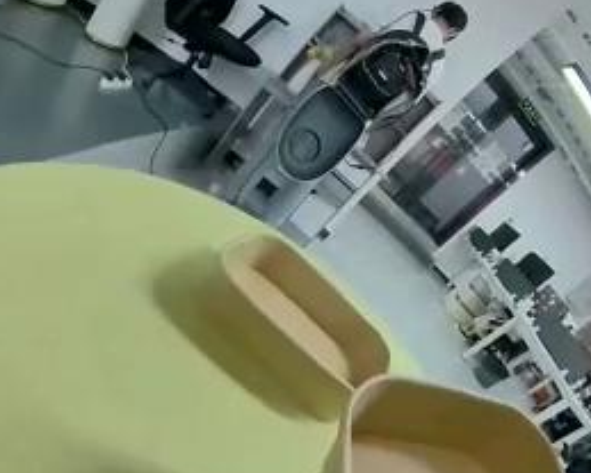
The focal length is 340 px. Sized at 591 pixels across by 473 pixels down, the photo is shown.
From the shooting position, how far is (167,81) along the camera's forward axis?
7.209ft

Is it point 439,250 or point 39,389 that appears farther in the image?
point 439,250

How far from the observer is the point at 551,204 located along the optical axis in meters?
4.297

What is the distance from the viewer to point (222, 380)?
22.0cm

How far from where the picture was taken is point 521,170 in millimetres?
4433

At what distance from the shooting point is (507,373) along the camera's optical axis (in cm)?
296.9

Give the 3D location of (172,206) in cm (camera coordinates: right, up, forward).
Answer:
(-12.0, 3.2, 34.7)

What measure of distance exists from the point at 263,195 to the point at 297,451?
2.449 m

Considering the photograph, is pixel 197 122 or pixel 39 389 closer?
pixel 39 389

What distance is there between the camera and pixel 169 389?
19.0cm

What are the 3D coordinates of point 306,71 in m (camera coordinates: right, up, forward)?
(0.052, 1.015, 2.165)

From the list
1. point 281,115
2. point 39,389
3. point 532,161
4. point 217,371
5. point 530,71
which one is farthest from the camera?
point 532,161

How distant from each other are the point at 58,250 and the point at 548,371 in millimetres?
3020

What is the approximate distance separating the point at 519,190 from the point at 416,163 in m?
1.512

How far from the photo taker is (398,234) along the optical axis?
193.15 inches

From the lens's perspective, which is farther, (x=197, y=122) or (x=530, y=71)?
(x=530, y=71)

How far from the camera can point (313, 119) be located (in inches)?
62.62

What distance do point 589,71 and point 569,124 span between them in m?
1.309

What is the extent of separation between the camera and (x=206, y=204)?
15.56 inches

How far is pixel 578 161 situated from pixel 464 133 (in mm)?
1560

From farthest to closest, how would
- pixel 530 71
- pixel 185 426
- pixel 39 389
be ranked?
pixel 530 71 > pixel 185 426 > pixel 39 389

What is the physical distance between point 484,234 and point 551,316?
6.680 ft

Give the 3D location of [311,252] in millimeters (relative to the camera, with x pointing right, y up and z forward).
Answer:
(110, -109, 2462)
